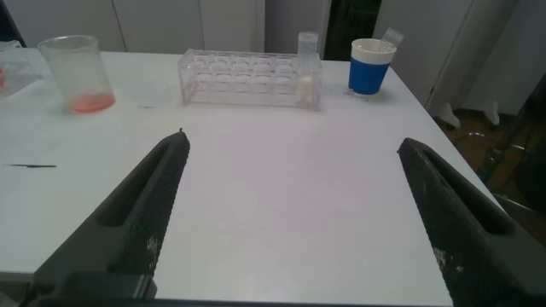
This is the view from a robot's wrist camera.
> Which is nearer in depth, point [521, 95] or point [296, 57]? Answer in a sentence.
Measured from the camera, the closer of point [521, 95] and point [296, 57] is point [296, 57].
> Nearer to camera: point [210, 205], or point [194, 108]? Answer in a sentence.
Between point [194, 108] and point [210, 205], the nearer to the camera turns out to be point [210, 205].
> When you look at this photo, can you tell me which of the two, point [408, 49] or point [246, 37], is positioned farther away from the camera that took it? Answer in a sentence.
Ranking point [408, 49] and point [246, 37] by depth, the farther comes out as point [408, 49].
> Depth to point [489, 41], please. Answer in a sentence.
The camera is separated from point [489, 41] by 60.5 inches.
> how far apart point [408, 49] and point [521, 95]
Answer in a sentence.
The segment joining point [408, 49] and point [521, 95] has a length of 35.9 inches.
